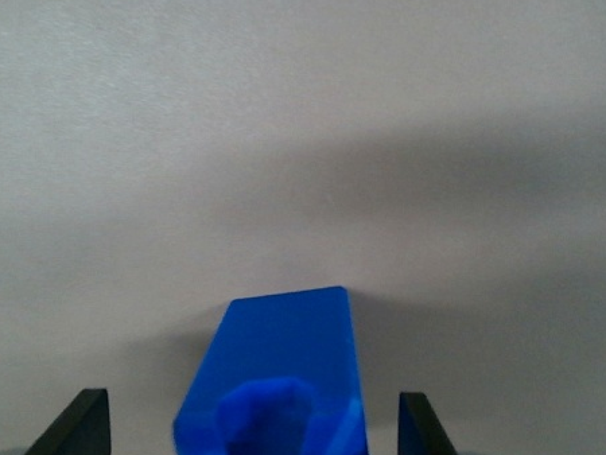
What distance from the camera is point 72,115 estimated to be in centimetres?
18.6

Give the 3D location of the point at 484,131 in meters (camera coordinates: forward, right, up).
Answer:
(0.181, 0.063, 0.034)

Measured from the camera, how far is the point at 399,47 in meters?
0.177

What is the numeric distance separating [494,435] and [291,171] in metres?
0.131

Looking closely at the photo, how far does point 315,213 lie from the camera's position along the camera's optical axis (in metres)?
0.190

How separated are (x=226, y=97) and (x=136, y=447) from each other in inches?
5.76

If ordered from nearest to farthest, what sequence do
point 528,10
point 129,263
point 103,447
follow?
point 103,447, point 528,10, point 129,263

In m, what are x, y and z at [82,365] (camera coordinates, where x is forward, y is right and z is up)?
(0.207, -0.088, -0.055)

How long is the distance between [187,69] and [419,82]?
8.1 centimetres

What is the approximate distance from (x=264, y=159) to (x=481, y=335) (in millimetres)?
105

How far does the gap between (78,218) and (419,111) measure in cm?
13.2

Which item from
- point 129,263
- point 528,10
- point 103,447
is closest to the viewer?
point 103,447

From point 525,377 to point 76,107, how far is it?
0.645 ft

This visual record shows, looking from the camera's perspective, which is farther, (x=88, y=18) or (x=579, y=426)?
(x=579, y=426)

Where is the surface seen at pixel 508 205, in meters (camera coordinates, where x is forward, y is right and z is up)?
(0.187, 0.074, 0.008)

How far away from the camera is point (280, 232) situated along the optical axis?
19.2 centimetres

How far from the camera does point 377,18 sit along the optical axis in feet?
0.574

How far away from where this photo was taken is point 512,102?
0.179 meters

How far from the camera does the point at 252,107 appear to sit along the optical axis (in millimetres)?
183

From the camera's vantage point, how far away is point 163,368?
20.6cm

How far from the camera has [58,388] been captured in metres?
0.210

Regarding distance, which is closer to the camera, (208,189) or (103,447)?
(103,447)
